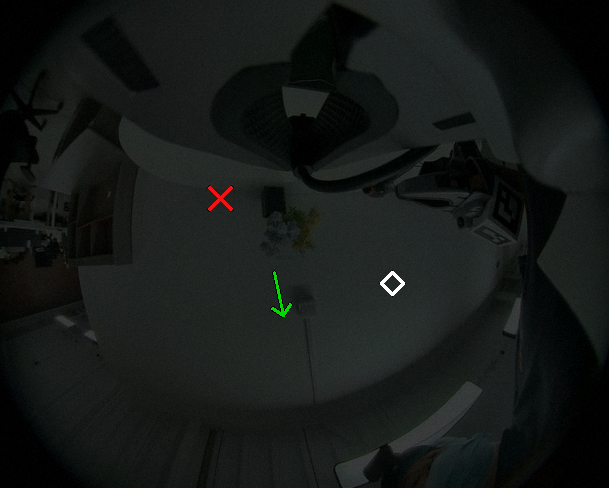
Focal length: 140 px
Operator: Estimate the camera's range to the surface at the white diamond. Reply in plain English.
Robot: Approximately 82.6 cm.
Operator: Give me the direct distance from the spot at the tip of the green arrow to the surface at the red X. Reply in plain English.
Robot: Estimated: 69.7 cm.
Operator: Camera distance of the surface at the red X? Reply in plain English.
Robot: The camera is 67.0 cm from the surface at the red X.
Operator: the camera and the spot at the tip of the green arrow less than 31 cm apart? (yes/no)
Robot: No
